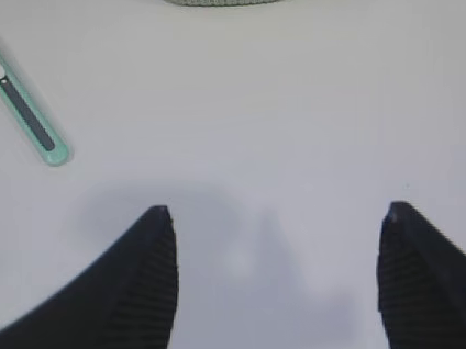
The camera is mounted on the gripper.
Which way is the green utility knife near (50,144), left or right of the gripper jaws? left
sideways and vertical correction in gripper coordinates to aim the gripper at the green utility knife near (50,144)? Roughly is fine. left 0.14 m, down 0.09 m
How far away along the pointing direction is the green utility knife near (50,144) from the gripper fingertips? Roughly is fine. 0.21 m
